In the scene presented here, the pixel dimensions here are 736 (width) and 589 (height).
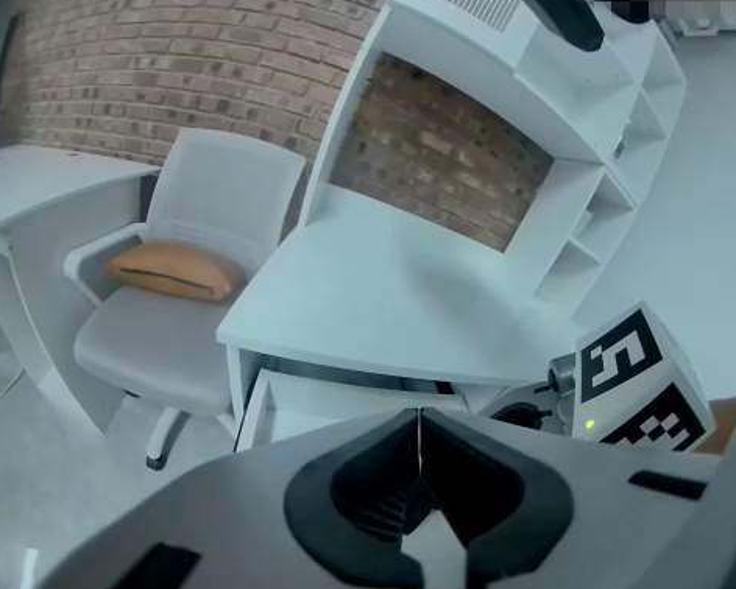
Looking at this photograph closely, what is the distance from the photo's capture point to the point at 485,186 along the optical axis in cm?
74.9

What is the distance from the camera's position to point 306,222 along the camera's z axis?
20.55 inches

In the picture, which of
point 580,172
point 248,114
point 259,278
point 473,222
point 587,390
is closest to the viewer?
point 587,390

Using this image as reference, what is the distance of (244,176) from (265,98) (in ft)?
0.823

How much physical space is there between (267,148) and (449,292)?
0.670 m

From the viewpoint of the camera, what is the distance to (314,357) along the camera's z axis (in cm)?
23.4

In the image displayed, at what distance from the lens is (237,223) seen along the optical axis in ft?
2.255

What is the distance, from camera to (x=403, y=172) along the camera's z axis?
0.727 m

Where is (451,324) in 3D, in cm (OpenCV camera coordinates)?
(13.3, 5.0, 36.0)

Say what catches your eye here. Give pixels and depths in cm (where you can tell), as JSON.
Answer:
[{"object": "drawer", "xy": [331, 396], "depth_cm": 35.1}, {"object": "grey chair", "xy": [155, 345]}]

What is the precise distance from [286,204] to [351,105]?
327 millimetres

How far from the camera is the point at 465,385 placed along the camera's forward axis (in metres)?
0.401

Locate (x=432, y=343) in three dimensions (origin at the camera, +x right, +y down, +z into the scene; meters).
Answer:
(0.085, 0.066, 0.303)

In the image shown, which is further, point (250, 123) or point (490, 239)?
point (490, 239)

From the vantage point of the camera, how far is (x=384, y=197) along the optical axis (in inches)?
30.24

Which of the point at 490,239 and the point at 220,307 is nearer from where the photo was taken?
the point at 220,307

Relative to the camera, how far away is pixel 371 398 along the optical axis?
14.03 inches

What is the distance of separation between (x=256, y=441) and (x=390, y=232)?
61.4 cm
